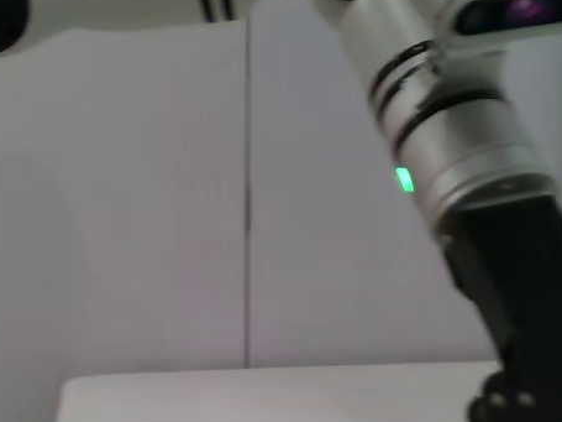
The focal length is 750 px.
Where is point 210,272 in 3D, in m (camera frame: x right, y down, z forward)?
(-0.071, 0.063, 0.752)

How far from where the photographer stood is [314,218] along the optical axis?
77.4cm

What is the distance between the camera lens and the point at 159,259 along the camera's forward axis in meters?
0.737

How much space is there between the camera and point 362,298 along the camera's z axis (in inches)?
31.51

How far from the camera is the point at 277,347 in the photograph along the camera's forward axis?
0.780 m

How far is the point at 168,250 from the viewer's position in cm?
73.8

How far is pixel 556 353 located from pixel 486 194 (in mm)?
81

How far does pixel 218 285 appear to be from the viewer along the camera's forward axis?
0.755m

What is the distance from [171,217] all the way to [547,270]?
1.495 ft

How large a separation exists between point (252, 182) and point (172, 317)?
0.158 m

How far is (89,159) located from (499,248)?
18.18 inches

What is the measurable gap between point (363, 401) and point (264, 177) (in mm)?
238

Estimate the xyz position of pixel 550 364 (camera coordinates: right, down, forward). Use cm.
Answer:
(11.2, 6.4, 32.0)

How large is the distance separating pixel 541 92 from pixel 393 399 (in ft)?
1.229

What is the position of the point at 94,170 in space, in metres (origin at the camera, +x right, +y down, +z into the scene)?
(-0.179, -0.039, 0.711)

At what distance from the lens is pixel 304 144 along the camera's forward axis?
2.497 ft

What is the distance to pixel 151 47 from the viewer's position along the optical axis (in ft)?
2.334

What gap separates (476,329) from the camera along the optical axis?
842 mm
